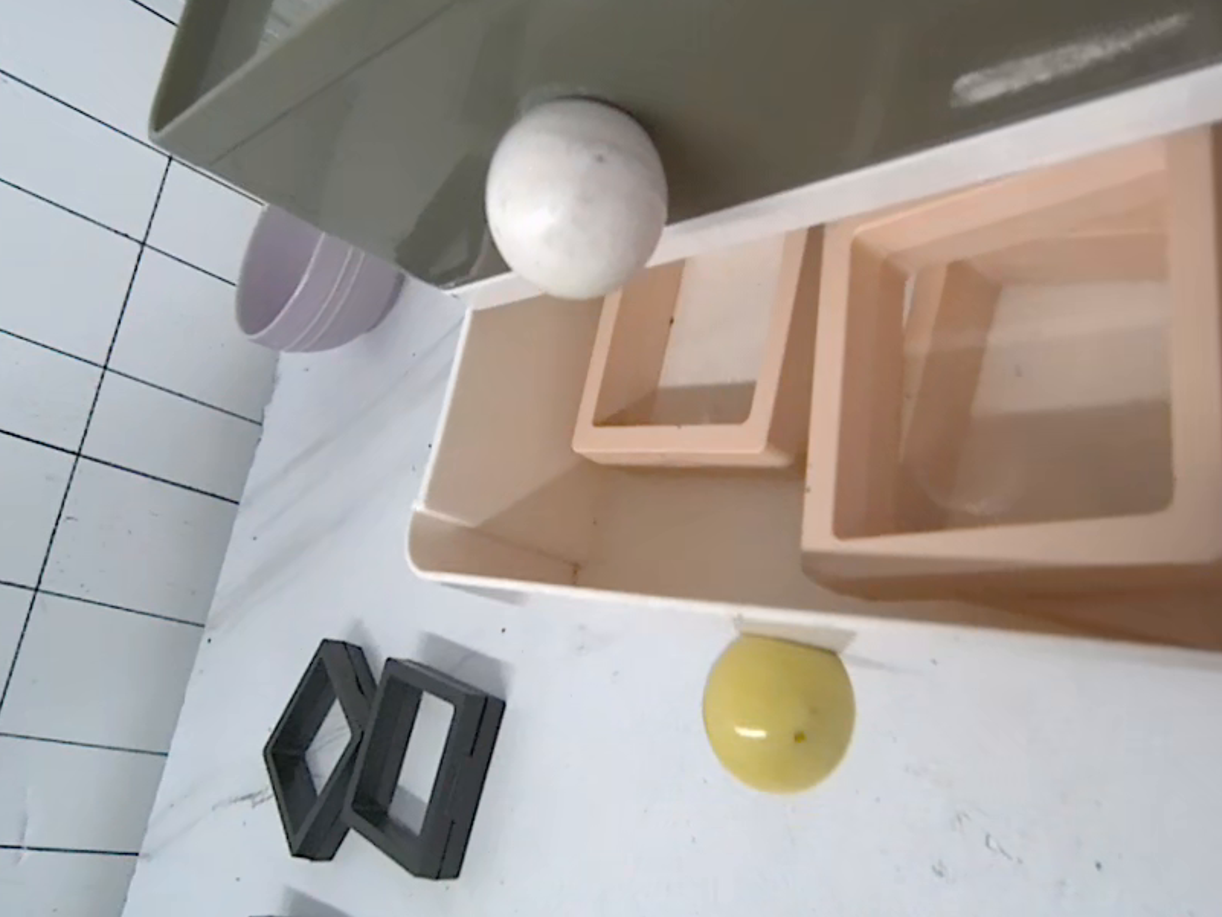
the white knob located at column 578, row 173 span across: 1.1in
